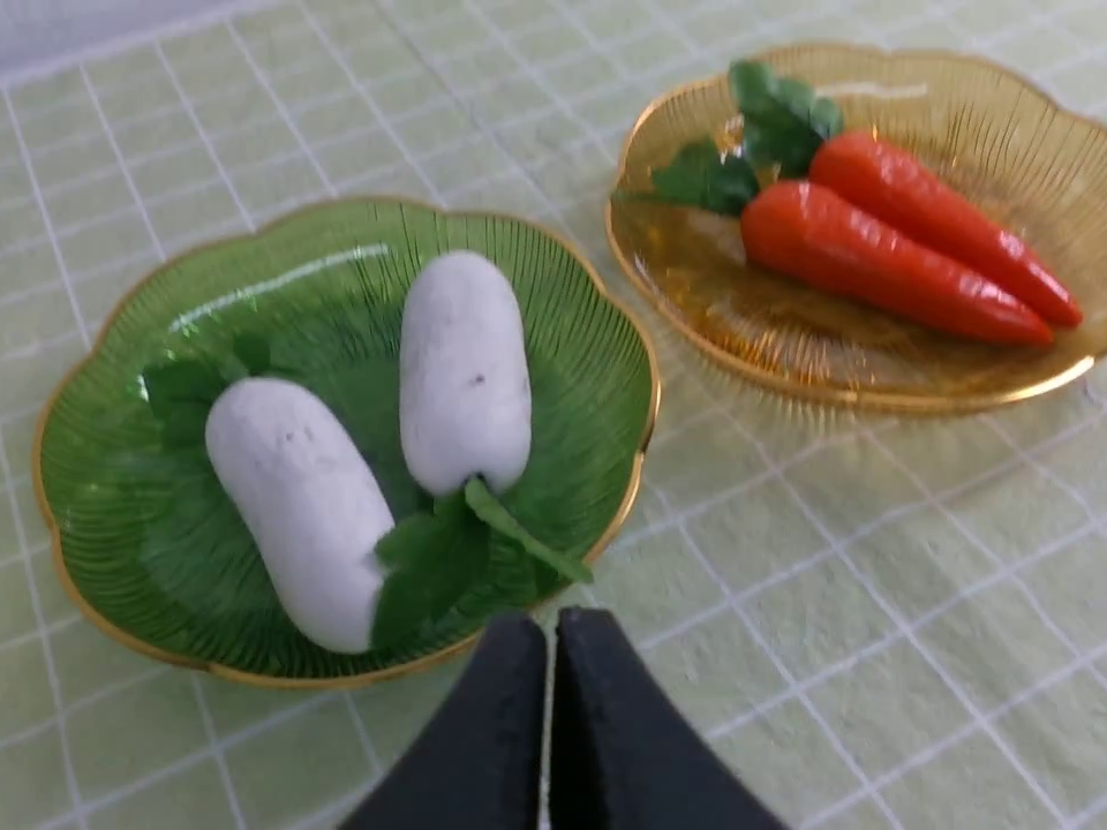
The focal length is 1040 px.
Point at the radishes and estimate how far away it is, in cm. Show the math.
Location: (305, 506)
Opposite edges: (254, 539), (375, 478)
Span in the image = √((375 - 254)² + (539 - 478)²) = 136 px
Real span ≈ 4.9 cm
Distance from the camera = focal length · real span / span in the image = 1040 · 4.9 / 136 = 37.5 cm
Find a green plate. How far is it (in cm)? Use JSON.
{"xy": [84, 379], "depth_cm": 43.9}
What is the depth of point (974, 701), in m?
0.365
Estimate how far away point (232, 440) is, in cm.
39.5
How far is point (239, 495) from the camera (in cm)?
39.1
